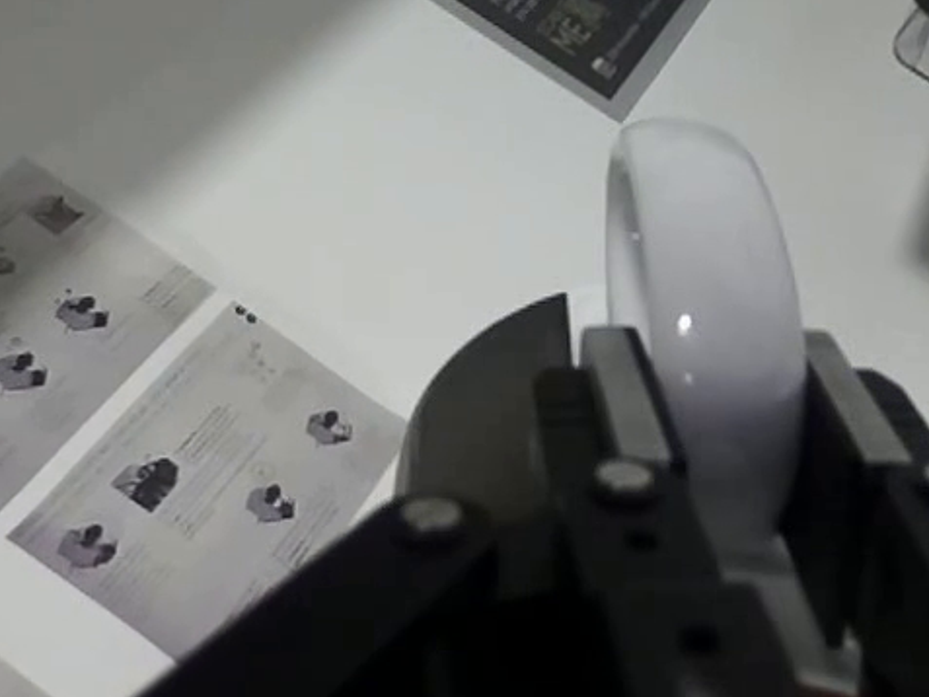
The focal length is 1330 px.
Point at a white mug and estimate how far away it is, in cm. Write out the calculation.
Position in the image: (696, 248)
Edges: (648, 346), (801, 315)
Apparent size = sqrt((801 - 648)^2 + (346 - 315)^2) = 156 px
True size: about 1.9 cm
Depth = focal length * true size / apparent size = 1330 * 1.9 / 156 = 16.2 cm
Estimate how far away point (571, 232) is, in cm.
78.3
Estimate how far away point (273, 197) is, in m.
0.715
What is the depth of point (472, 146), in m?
0.798
